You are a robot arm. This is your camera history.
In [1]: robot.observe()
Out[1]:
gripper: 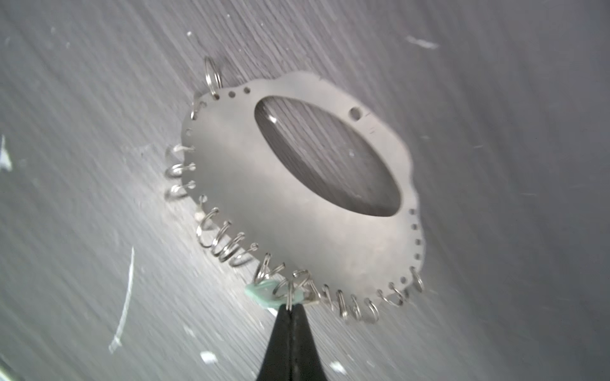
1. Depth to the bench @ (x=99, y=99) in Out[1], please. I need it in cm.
13.8 centimetres.
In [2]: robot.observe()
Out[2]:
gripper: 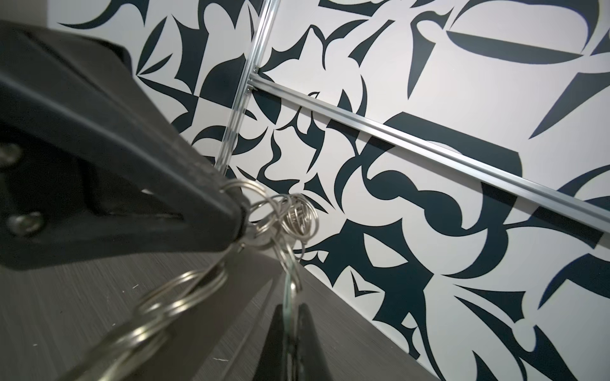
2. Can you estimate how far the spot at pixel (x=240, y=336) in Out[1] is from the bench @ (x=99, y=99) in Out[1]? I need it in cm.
18.5 centimetres.
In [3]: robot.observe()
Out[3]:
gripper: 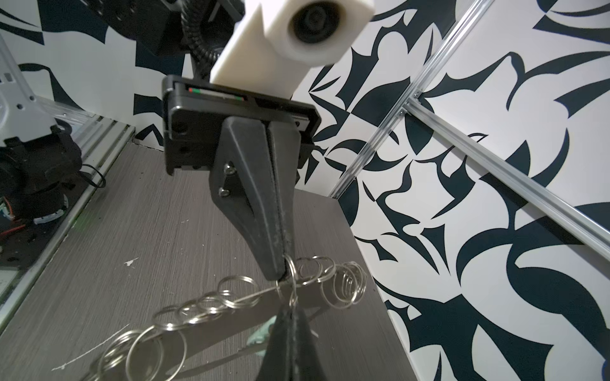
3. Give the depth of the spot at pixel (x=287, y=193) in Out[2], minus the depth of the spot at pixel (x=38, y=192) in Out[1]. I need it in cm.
54.4 centimetres.
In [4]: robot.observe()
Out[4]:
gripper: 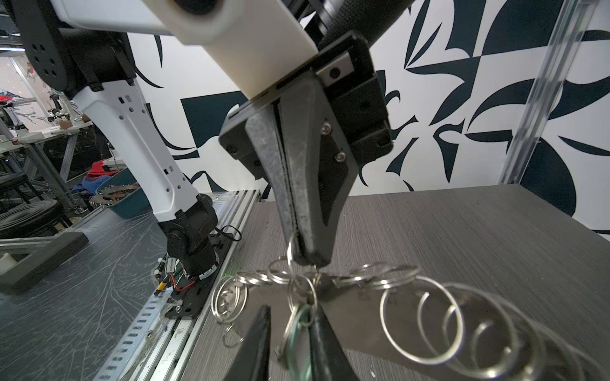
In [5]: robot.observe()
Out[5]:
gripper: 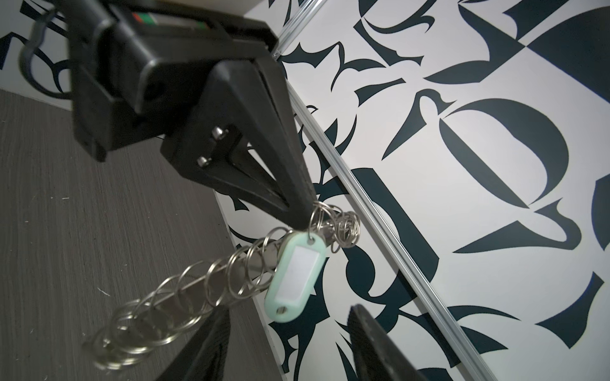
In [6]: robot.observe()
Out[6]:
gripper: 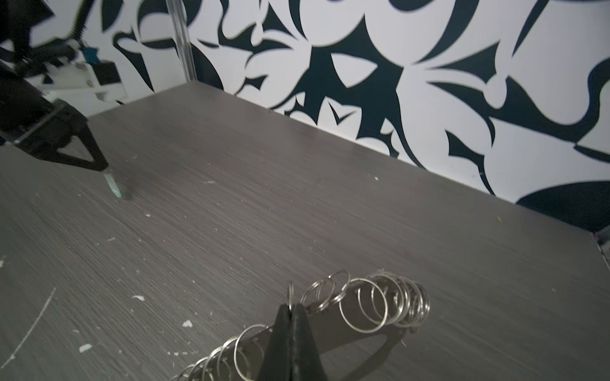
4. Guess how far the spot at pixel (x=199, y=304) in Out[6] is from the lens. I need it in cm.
27.5 centimetres.
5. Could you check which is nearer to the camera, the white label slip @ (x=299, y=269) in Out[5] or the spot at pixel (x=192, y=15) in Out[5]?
The spot at pixel (x=192, y=15) in Out[5].
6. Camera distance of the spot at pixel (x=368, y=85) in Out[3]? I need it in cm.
65.6 centimetres.
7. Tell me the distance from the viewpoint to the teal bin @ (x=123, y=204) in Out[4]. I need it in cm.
63.0 centimetres.
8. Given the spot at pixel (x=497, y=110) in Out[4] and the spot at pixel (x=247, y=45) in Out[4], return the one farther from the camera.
The spot at pixel (x=497, y=110) in Out[4].
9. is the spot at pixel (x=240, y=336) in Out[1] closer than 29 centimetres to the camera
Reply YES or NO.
YES.
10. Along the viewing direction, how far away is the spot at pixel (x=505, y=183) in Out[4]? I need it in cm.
59.1 centimetres.
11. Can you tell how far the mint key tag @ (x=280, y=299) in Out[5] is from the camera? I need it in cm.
11.2 centimetres.
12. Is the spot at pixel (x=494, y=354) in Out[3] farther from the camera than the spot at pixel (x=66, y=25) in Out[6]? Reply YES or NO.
NO.
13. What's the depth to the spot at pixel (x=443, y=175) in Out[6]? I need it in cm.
53.3 centimetres.
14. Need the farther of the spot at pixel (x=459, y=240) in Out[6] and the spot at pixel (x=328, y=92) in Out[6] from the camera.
The spot at pixel (x=328, y=92) in Out[6].
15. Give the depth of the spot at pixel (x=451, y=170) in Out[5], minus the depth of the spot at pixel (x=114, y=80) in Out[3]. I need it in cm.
-9.2 centimetres.
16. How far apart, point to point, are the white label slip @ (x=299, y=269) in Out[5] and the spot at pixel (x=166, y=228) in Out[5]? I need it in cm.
53.3 centimetres.
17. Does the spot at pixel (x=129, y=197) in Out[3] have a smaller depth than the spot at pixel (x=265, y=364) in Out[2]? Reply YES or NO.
NO.
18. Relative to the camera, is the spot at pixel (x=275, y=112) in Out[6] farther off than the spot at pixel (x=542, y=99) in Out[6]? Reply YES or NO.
YES.
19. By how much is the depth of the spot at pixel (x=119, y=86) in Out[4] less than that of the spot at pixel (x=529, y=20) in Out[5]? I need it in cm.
11.1 centimetres.
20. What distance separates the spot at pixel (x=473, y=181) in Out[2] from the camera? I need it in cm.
45.3 centimetres.
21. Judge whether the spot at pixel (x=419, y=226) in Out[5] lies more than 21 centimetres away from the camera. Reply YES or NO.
YES.
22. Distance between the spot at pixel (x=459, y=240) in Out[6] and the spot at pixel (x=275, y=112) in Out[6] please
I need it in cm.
54.5 centimetres.
